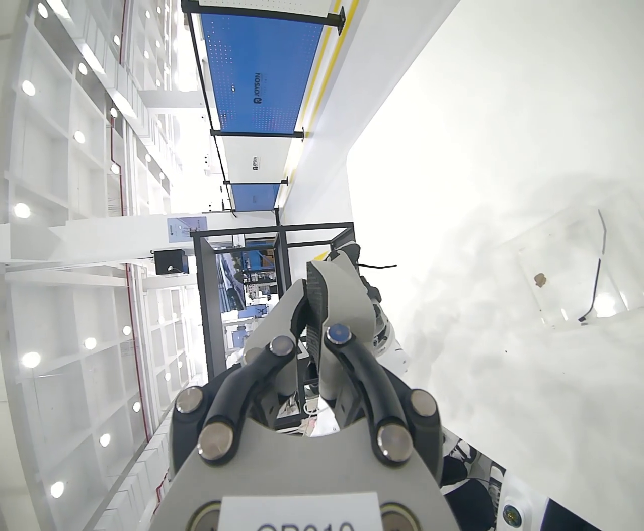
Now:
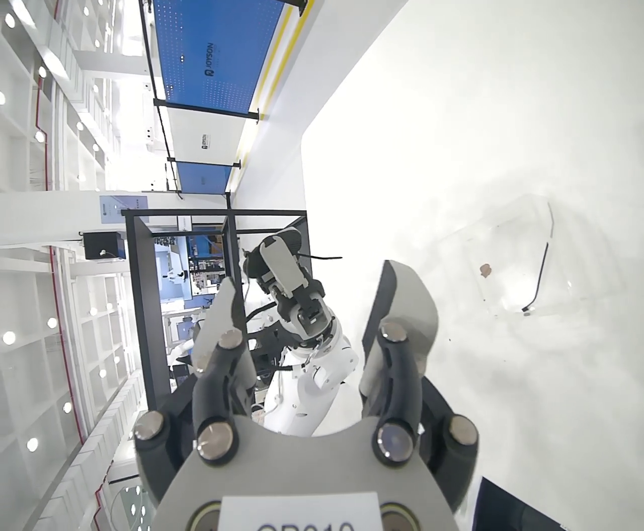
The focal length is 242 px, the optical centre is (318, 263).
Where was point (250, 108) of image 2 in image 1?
[296, 128]
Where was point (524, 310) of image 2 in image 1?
[581, 319]
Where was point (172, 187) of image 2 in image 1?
[227, 206]
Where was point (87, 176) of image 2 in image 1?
[156, 202]
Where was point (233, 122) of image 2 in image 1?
[280, 143]
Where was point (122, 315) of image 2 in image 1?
[184, 324]
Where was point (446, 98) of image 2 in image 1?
[487, 112]
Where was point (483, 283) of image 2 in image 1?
[538, 293]
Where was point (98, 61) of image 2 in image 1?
[160, 99]
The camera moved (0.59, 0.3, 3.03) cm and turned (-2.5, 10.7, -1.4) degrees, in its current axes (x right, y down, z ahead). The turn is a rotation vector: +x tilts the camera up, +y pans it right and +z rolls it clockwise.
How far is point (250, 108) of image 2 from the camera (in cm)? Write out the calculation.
In image 1: (296, 128)
Lens distortion: too large to triangulate
Estimated depth ≈ 246.3 cm
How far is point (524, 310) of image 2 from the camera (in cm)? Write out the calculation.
In image 1: (581, 319)
Lens distortion: too large to triangulate
Estimated depth ≈ 22.0 cm
